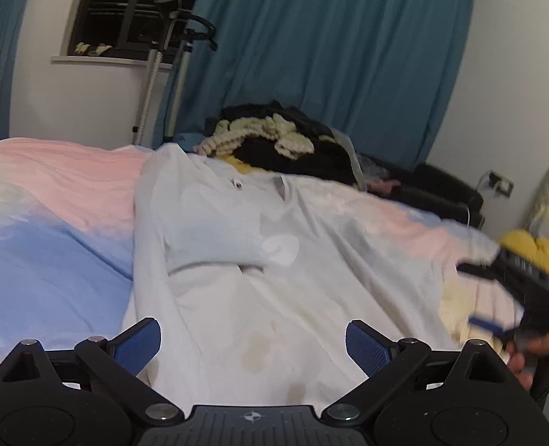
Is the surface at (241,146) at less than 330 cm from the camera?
Yep
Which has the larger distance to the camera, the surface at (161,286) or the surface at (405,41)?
surface at (405,41)
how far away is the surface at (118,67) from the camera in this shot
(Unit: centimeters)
134
